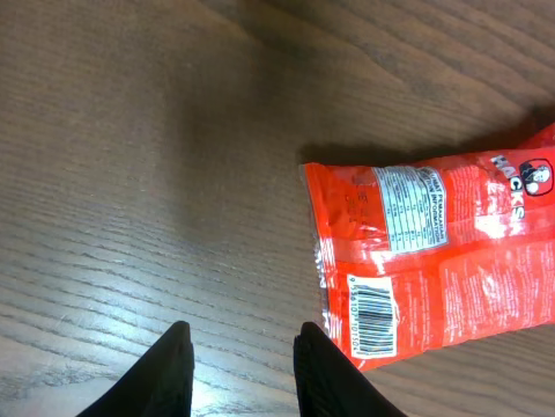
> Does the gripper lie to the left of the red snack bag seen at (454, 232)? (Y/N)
Y
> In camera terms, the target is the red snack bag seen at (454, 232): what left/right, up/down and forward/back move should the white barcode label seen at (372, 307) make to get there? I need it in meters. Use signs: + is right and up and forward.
(0.039, 0.037, -0.003)
